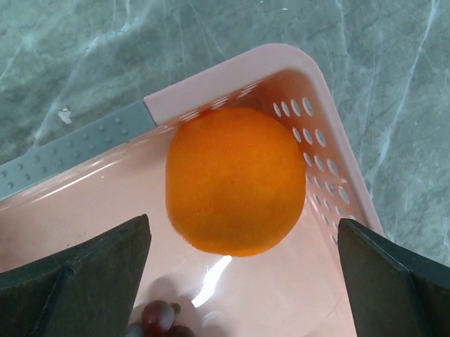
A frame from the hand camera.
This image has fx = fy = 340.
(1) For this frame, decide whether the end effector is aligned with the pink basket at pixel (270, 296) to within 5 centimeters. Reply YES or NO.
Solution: NO.
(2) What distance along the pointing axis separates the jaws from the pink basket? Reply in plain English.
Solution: Around 0.9 centimeters to go.
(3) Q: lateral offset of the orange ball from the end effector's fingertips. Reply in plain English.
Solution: Maybe 0.3 centimeters left.
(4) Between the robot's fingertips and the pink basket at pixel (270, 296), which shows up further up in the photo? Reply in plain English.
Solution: The robot's fingertips are further up in the photo.
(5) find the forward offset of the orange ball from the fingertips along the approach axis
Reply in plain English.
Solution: About 1.3 centimeters, forward only.
